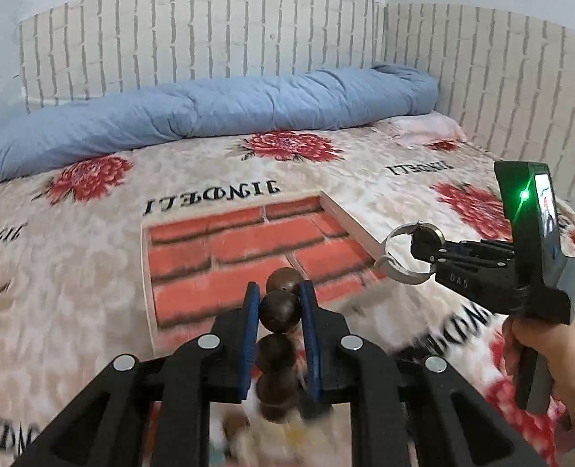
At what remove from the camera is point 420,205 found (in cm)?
54.8

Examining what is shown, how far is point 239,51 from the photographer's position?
1014 millimetres

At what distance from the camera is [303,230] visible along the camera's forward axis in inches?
18.18

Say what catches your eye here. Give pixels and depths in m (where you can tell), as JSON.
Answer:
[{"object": "rolled blue duvet", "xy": [198, 116], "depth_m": 0.744}, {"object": "brick-patterned tray", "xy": [234, 250], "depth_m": 0.407}, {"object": "dark wooden bead bracelet", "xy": [278, 310]}, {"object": "watch", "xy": [407, 257]}]

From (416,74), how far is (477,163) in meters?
0.465

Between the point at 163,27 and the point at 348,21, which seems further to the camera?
the point at 348,21

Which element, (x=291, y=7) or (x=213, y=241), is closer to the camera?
(x=213, y=241)

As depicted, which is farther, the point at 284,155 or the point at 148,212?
the point at 284,155

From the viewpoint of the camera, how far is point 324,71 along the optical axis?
3.173ft

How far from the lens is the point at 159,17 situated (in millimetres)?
778

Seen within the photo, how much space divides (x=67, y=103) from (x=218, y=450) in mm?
1254

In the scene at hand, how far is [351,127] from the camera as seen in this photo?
0.964 meters

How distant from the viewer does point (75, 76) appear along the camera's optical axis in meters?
0.762

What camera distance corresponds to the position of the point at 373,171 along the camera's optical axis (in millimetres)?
663

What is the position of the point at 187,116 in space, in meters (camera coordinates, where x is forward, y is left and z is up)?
(0.730, 0.296, 0.346)

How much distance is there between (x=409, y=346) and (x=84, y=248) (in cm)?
50.5

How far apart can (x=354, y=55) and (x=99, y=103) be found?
4.000ft

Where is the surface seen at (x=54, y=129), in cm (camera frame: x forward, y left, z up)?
(58.4, 71.8, 31.4)
